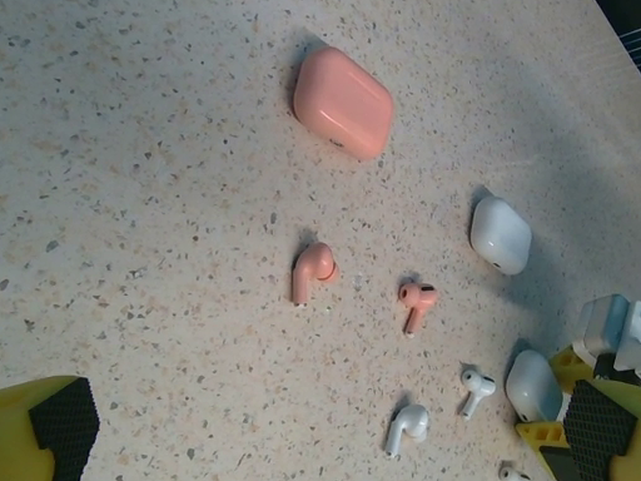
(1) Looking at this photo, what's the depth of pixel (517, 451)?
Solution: Approximately 36.5 centimeters.
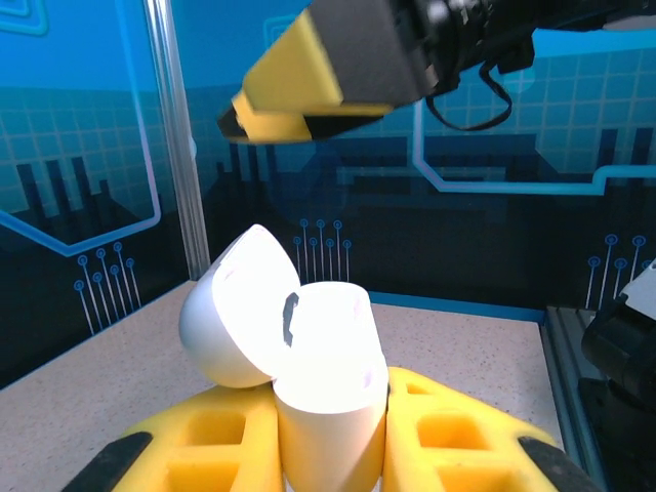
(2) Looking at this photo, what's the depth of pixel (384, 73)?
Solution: Approximately 15.8 centimeters.
